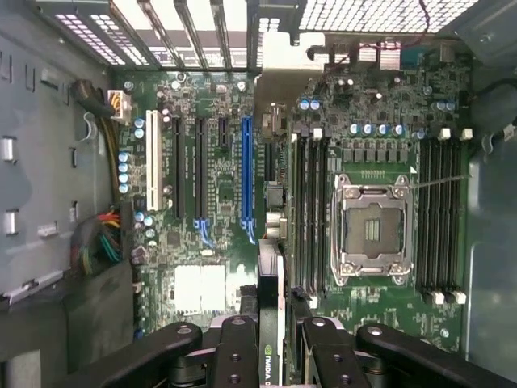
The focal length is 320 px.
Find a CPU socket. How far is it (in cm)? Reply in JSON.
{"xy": [369, 230], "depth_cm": 29.2}
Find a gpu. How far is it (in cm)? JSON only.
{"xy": [272, 339], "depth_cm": 12.9}
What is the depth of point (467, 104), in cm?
29.1
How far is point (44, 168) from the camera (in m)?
0.19
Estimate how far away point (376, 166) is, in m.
0.29
